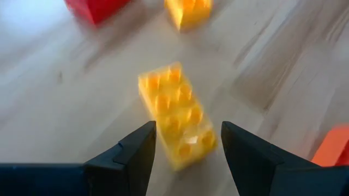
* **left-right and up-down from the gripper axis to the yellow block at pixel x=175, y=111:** left by 1 cm, then up by 1 cm
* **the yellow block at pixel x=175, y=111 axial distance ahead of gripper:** 1 cm
